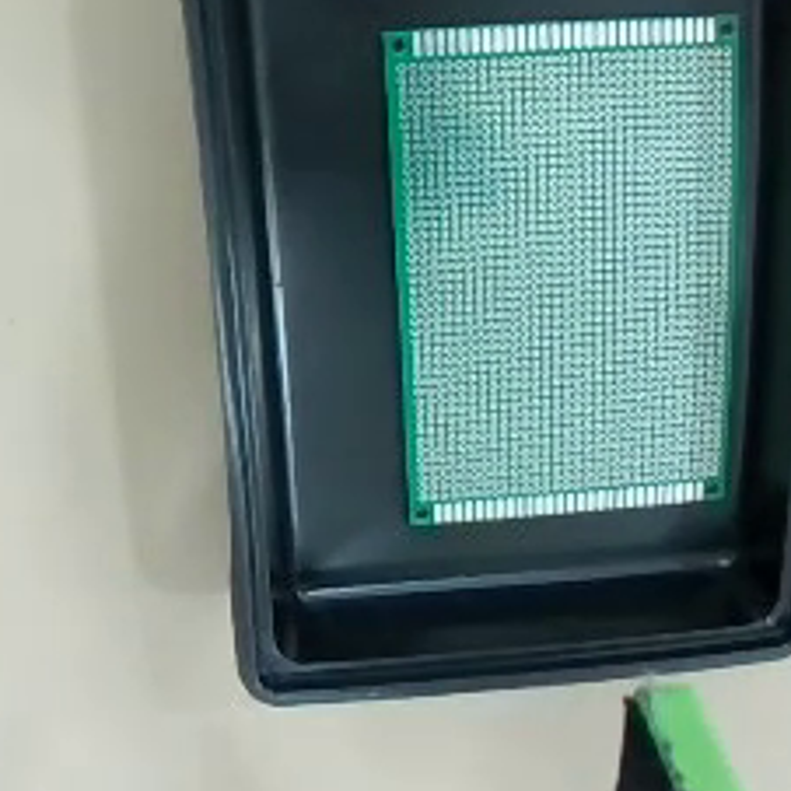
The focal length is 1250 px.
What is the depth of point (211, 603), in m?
0.315
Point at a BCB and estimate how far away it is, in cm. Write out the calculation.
Position in the image: (565, 267)
Opposite edges: (398, 278), (741, 260)
Apparent span = √((741 - 398)² + (278 - 260)²) = 343 px
Physical span ≈ 8.1 cm
Distance = focal length × physical span / apparent span = 1250 × 8.1 / 343 = 29.5 cm
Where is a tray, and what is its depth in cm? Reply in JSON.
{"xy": [218, 253], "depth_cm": 24.9}
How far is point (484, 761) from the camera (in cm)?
33.3
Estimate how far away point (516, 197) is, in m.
0.275
